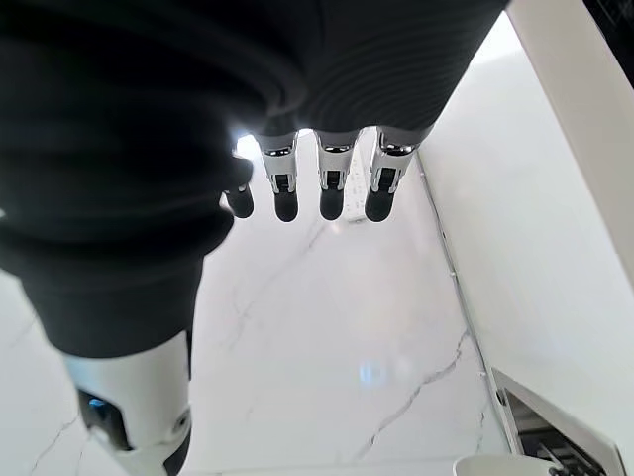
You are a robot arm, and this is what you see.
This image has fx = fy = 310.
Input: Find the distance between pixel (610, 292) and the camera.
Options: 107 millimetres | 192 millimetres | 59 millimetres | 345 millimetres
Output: 192 millimetres
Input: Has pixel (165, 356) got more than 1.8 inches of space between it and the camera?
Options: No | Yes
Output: Yes
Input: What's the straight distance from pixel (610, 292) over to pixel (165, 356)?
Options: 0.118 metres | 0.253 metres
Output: 0.253 metres
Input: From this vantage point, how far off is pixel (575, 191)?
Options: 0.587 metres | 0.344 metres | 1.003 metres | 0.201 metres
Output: 0.201 metres
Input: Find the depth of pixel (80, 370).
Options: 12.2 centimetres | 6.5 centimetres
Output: 6.5 centimetres
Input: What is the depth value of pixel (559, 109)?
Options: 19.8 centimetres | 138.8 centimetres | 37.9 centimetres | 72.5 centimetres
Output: 19.8 centimetres
